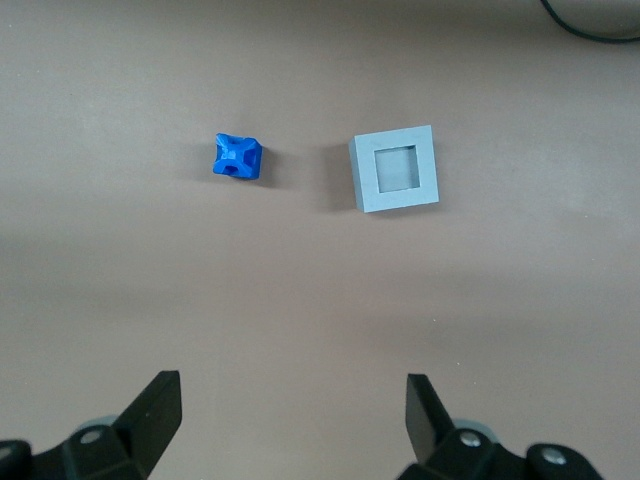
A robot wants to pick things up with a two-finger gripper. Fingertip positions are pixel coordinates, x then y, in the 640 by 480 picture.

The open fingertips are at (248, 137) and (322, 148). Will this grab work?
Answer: No

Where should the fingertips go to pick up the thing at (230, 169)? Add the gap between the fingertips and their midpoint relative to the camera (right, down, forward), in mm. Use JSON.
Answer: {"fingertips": [[210, 153], [264, 161]], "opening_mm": 64, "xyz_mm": [-102, -98, 454]}

